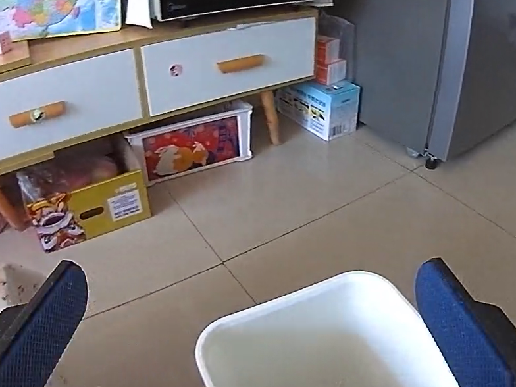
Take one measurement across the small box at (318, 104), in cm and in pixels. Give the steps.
Physical span ≈ 16.5 cm
Endpoints: (318, 83), (319, 137)
Span in pixels = sqrt((319 - 318)^2 + (137 - 83)^2) = 54 px
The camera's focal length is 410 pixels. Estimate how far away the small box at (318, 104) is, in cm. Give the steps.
Distance = focal length * physical span / span in pixels = 410 * 16.5 / 54 = 125.3 cm
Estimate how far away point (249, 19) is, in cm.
94.1
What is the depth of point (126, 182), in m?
0.857
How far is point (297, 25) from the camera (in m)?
1.008
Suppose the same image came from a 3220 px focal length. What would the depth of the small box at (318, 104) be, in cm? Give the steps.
Distance = focal length * physical span / span in pixels = 3220 * 16.5 / 54 = 983.9 cm
